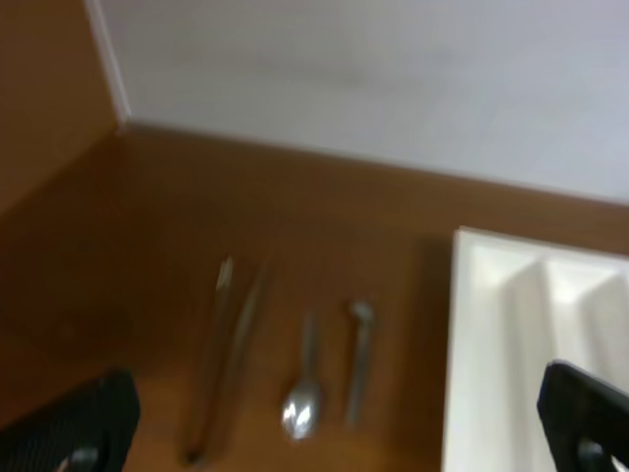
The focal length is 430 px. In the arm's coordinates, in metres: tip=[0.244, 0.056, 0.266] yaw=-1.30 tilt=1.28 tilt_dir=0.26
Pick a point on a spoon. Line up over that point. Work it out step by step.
Spoon: at (302, 404)
Where the gripper would land: below the picture
Gap right in the picture ≈ -0.024 m
Gap up in the picture ≈ 0.128 m
Picture right, in the arm's axes = (cos(yaw), sin(yaw)) = (cos(-1.30), sin(-1.30)) = (0.267, -0.964)
Picture up, in the arm's axes = (-sin(yaw), cos(yaw)) = (0.964, 0.267)
Move = gap right · picture right + gap up · picture up = -0.024 · (0.267, -0.964) + 0.128 · (0.964, 0.267) = (0.117, 0.057) m
Goal = tip + move = (0.244, 0.056) + (0.117, 0.057) = (0.361, 0.113) m
Distance to move = √(0.117² + 0.057²) = 0.130 m
Lined up to begin with (within 0.02 m)? 0.130 ≥ 0.02, so no
